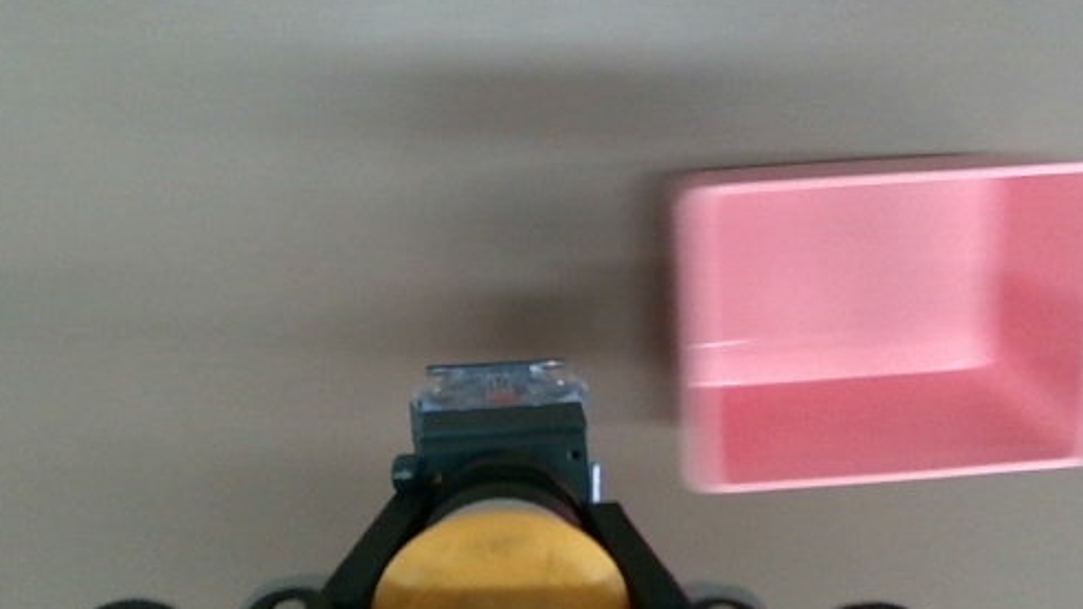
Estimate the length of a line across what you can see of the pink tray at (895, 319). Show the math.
Actual span ~ 11.3 cm
Edge pixels: (908, 162), (918, 476)
Span in the image = sqrt((918 - 908)**2 + (476 - 162)**2) = 314 px
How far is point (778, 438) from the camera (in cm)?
32.3
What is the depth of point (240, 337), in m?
0.348
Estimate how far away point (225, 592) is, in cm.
37.3
